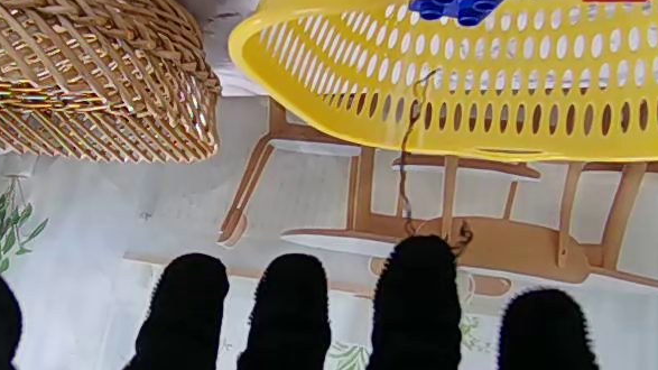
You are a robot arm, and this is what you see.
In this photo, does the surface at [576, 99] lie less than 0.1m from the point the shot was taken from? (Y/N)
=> N.
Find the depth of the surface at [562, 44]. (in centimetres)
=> 28.6
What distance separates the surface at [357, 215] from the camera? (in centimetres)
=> 72.8
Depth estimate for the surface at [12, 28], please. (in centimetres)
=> 25.4
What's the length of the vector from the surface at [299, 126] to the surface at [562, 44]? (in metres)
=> 0.520
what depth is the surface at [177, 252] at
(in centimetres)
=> 78.8
